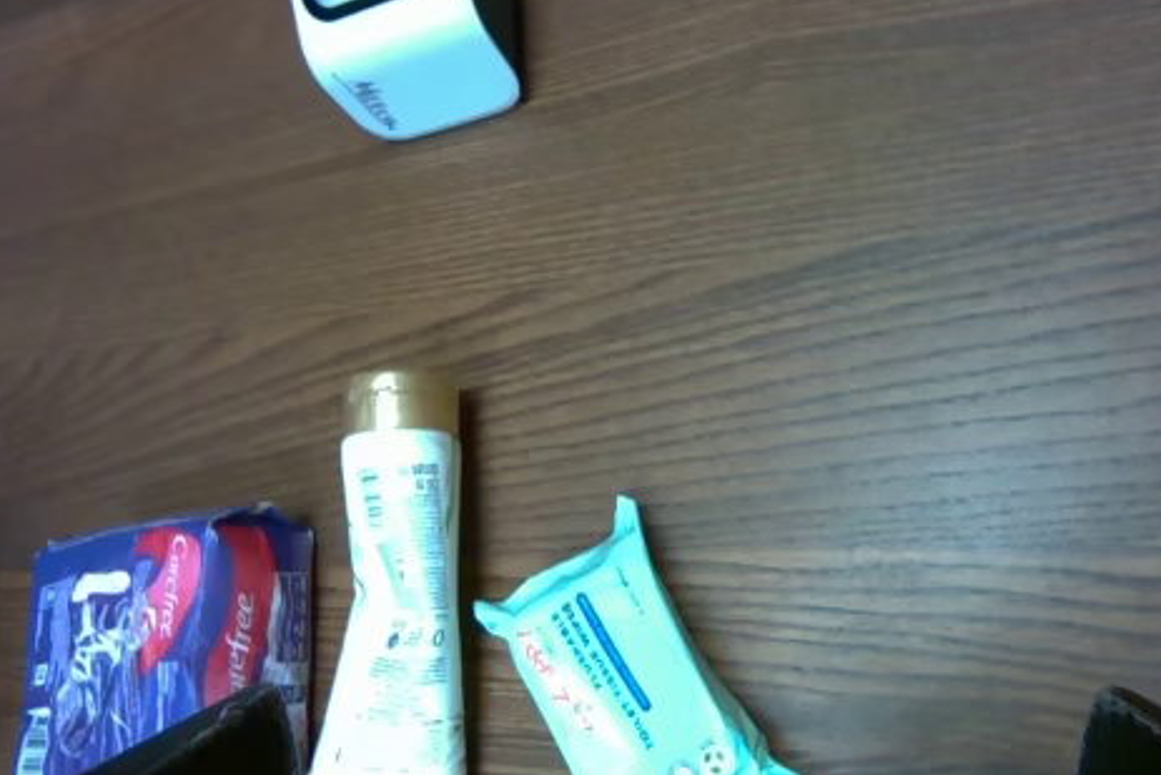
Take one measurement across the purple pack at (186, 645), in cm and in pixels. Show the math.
Physical size ≈ 12.2 cm
Edge pixels: (26, 674), (310, 624)
Size in pixels = sqrt((310 - 26)^2 + (674 - 624)^2) = 288 px
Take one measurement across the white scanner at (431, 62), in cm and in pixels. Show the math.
Physical size ≈ 9.3 cm
Edge pixels: (309, 62), (515, 62)
Size in pixels = 515 - 309 = 206 px
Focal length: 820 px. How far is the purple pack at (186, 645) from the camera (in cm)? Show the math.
Distance from the camera = focal length * physical size / size in pixels = 820 * 12.2 / 288 = 34.7 cm
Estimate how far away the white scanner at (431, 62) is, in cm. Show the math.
Distance from the camera = focal length * physical size / size in pixels = 820 * 9.3 / 206 = 37.0 cm
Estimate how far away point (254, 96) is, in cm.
46.0
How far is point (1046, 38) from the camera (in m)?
0.31
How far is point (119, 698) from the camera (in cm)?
32.6
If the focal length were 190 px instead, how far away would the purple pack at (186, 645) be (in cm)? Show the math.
Distance from the camera = focal length * physical size / size in pixels = 190 * 12.2 / 288 = 8.0 cm
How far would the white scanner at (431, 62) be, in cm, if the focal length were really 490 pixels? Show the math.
Distance from the camera = focal length * physical size / size in pixels = 490 * 9.3 / 206 = 22.1 cm
